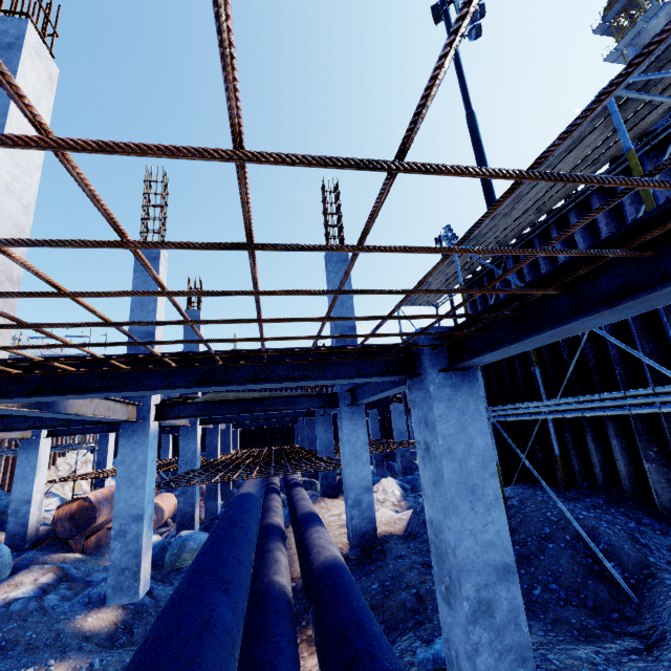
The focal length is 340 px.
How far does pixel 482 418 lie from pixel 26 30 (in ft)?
22.8

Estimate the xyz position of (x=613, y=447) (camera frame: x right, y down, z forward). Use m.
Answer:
(5.11, 2.05, 6.16)

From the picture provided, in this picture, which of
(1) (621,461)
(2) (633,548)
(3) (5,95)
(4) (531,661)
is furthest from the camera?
(1) (621,461)

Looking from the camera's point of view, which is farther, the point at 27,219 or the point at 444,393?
the point at 27,219

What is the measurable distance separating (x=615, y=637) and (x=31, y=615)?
994 cm

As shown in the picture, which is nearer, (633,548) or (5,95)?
(5,95)

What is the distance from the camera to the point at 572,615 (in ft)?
14.3

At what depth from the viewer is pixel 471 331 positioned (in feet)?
9.69

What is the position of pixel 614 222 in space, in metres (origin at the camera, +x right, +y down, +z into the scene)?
(5.07, -2.05, 6.09)

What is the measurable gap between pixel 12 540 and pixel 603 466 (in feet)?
53.2

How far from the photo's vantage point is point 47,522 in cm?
1229

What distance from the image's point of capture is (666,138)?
17.4 feet

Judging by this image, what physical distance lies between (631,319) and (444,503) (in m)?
5.06

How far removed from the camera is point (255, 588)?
4.11 m

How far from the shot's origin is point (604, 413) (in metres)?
4.62

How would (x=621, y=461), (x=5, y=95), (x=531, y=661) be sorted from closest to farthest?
(x=531, y=661), (x=5, y=95), (x=621, y=461)

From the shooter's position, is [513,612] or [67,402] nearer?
[513,612]

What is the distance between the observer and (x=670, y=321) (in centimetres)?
522

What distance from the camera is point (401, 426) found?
735 inches

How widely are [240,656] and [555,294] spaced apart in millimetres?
3916

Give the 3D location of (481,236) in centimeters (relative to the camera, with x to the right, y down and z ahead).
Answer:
(344, -233, 790)

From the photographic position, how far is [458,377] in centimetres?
372

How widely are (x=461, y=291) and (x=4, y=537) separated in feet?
50.5
